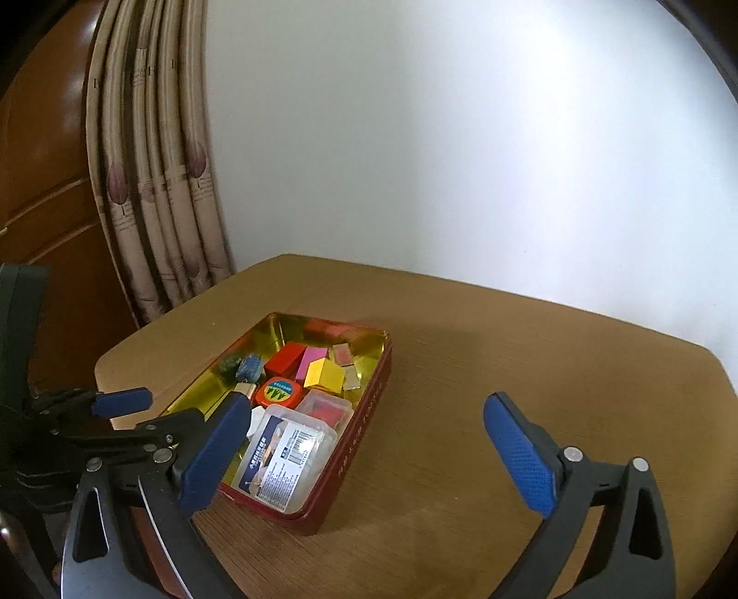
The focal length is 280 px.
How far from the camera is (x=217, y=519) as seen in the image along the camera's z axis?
0.176 m

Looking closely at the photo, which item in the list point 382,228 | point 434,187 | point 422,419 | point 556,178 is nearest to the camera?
point 422,419

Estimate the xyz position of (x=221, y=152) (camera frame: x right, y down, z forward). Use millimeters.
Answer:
(-487, -535, 741)

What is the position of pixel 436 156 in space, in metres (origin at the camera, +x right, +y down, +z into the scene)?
(0.132, -0.297, 0.469)

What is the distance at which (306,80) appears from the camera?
0.492 metres

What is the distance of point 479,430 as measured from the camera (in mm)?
259

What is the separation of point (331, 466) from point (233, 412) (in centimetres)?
13.6

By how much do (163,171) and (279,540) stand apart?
1.035 m

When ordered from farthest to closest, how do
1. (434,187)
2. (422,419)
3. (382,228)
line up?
(382,228) → (434,187) → (422,419)

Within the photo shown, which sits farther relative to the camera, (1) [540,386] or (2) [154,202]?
(2) [154,202]

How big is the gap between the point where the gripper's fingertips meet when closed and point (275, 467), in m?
0.136

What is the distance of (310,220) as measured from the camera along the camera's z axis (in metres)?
0.700

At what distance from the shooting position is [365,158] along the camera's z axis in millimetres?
542

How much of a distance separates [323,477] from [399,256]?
1.687 ft

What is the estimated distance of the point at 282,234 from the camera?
0.774 meters

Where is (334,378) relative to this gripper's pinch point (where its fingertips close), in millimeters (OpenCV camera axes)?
(-38, 38, 185)

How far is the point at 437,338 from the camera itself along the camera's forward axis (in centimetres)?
40.2

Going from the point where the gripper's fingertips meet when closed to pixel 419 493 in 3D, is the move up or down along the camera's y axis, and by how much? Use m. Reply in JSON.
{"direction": "down", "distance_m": 0.120}

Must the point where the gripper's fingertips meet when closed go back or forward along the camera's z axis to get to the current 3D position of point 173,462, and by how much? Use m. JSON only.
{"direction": "back", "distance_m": 0.071}

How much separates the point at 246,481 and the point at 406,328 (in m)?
0.309

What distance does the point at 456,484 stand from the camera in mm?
209

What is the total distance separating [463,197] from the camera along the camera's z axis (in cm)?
48.7

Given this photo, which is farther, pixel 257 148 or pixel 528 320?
pixel 257 148

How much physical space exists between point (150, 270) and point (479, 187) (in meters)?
0.993

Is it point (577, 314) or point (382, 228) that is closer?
point (577, 314)

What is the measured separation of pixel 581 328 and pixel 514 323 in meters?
0.137

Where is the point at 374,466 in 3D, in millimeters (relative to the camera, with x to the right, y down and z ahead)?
(6, 141, 233)
